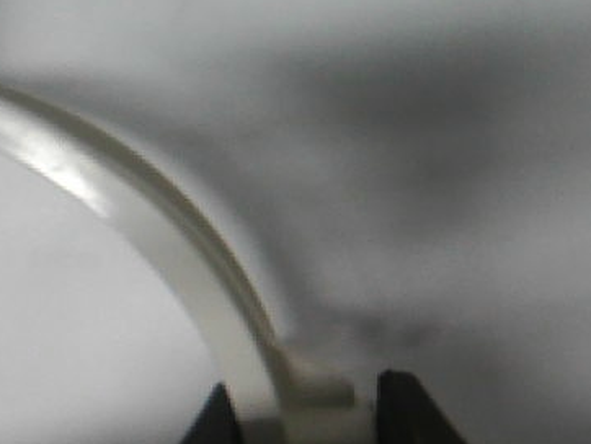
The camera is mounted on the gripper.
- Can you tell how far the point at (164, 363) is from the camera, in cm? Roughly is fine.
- ~14 centimeters
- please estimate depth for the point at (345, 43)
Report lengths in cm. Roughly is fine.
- ~14 centimeters
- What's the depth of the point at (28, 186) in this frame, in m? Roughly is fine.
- ~0.14 meters
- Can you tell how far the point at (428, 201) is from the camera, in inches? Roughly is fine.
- ~6 inches
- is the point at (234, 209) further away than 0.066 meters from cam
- yes
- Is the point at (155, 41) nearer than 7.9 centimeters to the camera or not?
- no
